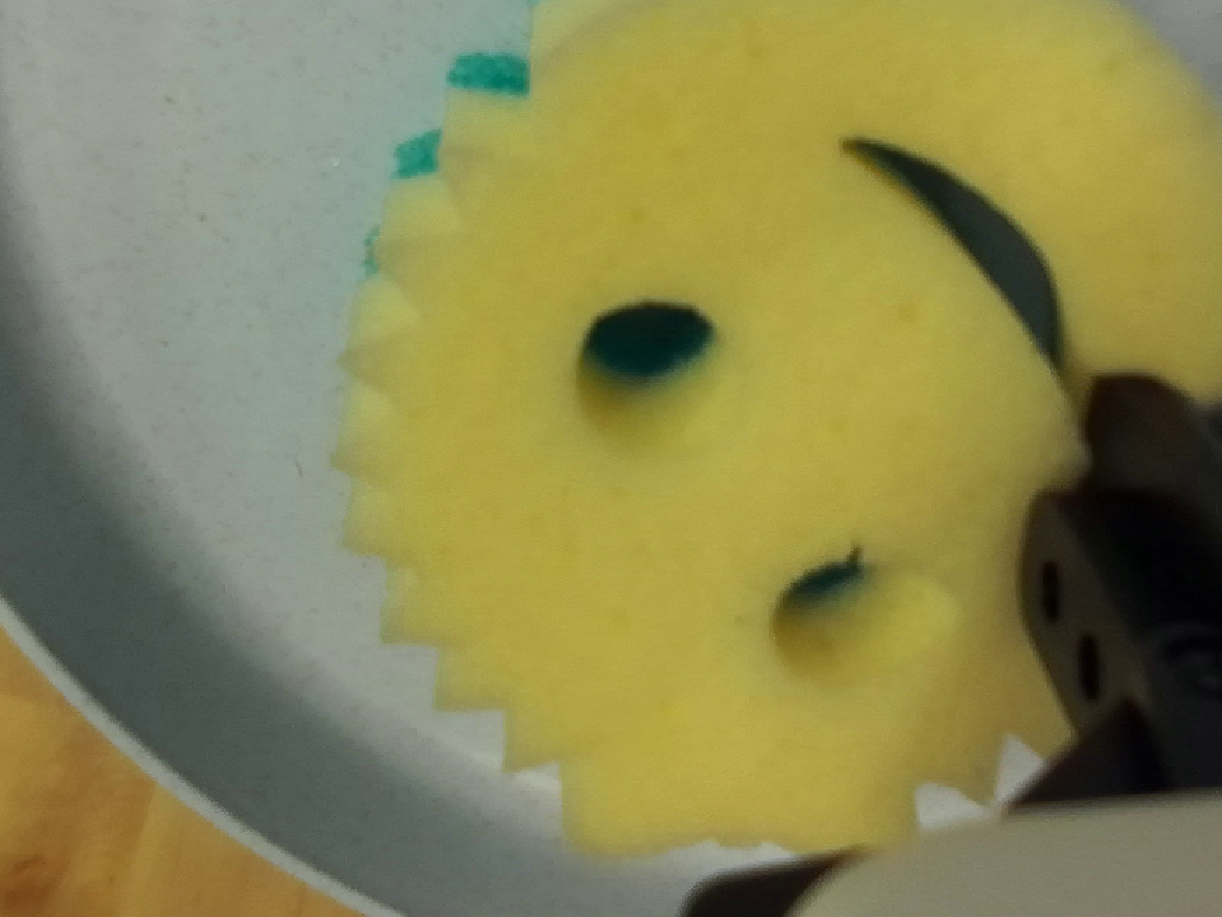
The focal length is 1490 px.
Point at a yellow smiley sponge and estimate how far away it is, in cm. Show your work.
Pixel: (706, 438)
Edge pixels: (398, 174), (1028, 508)
Apparent span = √((1028 - 398)² + (508 - 174)²) = 713 px
True span ≈ 7.1 cm
Distance = focal length × true span / apparent span = 1490 × 7.1 / 713 = 14.8 cm
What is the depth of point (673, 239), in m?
0.138
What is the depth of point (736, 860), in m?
0.219
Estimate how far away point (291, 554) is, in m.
0.196
